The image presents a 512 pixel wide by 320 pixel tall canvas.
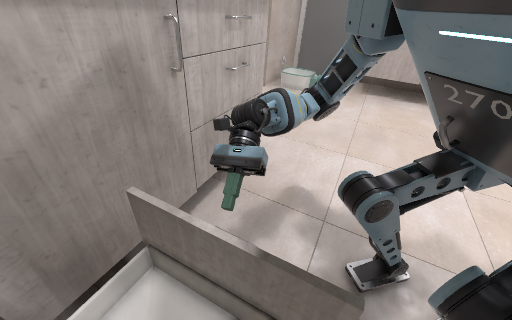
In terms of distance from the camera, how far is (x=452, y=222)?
100.1cm

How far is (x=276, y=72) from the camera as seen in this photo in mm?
2769

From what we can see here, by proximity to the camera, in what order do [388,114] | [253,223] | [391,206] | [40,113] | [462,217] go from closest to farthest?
[40,113] < [391,206] < [253,223] < [462,217] < [388,114]

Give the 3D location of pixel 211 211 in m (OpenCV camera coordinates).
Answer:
(-0.190, 0.220, 0.965)

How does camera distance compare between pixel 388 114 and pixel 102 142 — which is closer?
pixel 102 142

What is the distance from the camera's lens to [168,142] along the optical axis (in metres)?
0.686

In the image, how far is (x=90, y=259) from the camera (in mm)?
566

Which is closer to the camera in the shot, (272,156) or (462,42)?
(462,42)

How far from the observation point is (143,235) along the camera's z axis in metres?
0.574

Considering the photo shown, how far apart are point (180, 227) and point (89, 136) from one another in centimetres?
27.0

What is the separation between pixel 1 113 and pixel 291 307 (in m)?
0.571

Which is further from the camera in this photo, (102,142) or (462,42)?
(102,142)

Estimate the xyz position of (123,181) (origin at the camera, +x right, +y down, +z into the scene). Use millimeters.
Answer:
(-342, 55, 584)

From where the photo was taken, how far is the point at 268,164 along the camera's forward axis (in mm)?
1283

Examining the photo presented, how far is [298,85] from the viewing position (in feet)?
8.120

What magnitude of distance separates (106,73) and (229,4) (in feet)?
1.596

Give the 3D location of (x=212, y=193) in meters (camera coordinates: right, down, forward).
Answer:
(-0.203, 0.156, 1.057)

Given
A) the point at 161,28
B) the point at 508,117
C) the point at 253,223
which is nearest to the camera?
the point at 508,117

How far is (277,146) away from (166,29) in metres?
0.994

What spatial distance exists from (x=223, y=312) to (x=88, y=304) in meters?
0.279

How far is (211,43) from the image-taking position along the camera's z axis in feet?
2.373

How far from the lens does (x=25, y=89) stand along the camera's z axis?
363 millimetres

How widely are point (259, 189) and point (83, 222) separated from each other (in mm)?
713
